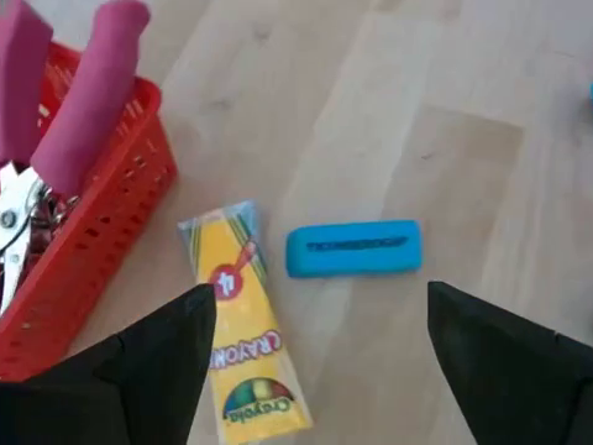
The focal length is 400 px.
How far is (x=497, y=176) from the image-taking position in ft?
0.58

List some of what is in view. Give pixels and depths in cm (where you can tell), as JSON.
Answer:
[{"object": "light-blue block", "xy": [352, 247], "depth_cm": 16.6}, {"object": "yellow crayon box", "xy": [243, 324], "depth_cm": 15.1}, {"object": "red mesh basket", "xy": [119, 211]}, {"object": "table", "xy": [463, 147], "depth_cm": 18.4}]

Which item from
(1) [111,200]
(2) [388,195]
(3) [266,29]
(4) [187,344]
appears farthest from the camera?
(3) [266,29]

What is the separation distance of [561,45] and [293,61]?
12.9 cm

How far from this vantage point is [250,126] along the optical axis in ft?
0.67

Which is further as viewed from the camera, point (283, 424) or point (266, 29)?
point (266, 29)

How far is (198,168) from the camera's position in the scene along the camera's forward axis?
7.89 inches

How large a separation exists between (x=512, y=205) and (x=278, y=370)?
0.390 feet

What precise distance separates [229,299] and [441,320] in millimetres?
83

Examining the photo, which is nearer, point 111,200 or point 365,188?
point 111,200

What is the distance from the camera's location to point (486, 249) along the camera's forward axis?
0.554ft

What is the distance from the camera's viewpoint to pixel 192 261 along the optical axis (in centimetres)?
17.1

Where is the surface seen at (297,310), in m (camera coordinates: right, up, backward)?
(0.000, -0.038, -0.171)

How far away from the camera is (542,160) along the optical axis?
0.18m

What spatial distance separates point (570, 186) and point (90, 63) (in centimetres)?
19.4

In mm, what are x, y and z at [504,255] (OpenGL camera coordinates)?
(86, -13, -167)

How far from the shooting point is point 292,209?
187 millimetres

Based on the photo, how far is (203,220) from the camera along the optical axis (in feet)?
0.57
